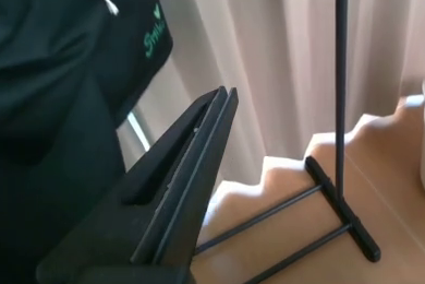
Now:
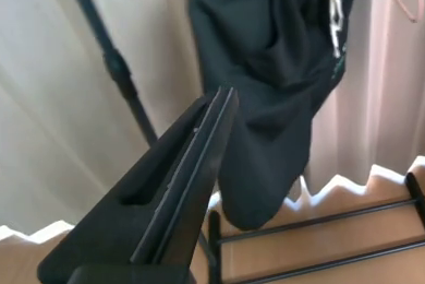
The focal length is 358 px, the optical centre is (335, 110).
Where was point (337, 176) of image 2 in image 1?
[224, 182]
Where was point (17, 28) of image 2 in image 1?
out of view
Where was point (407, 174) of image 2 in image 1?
[305, 158]
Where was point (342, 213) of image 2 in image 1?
[240, 225]
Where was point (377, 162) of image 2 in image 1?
[268, 154]
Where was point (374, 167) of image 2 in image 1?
[267, 161]
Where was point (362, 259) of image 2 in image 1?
[271, 274]
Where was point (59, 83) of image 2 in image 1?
out of view
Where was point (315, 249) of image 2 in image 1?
[211, 281]
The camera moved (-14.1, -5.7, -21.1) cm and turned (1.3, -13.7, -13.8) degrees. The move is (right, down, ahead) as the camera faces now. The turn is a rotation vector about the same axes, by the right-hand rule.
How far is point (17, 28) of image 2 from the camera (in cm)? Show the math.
Same point in image 1: out of view, so can't triangulate
Depth ≈ 74.5 cm
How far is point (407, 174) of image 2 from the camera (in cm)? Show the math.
Same point in image 1: (305, 158)
Lens distortion: small
Without the rotation = (305, 158) rotated by (-1.3, 13.7, 13.8) degrees = (379, 168)
Disparity in x = 379 − 407 = -28 px
Pixels from centre = 379 − 335 = 44 px
Depth = (focal length × move right − pixels from centre × move ahead) / disparity = (358 × (-14.1) − 44 × (-21.1)) / (-28) = (-5047.8 − (-928.4)) / (-28) = -4119.4 / (-28) = 147.1 cm
